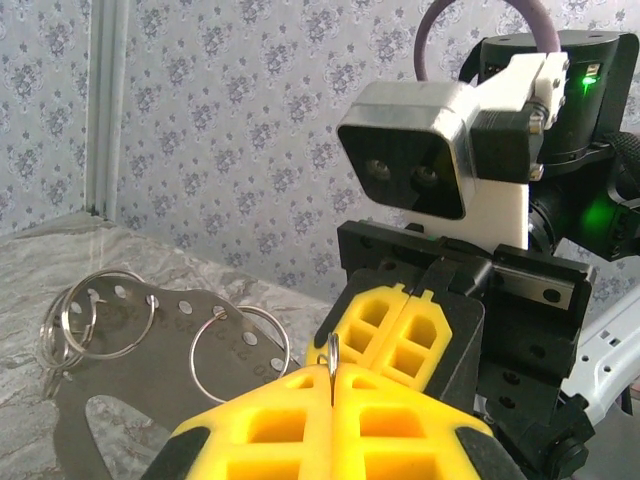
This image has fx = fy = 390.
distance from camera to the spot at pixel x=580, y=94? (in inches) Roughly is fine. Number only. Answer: 7
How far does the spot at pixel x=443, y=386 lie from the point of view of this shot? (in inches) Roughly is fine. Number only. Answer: 5
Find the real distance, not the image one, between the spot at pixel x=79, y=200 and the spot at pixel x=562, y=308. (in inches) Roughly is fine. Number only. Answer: 34
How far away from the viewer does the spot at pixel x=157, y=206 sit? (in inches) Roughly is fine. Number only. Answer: 31
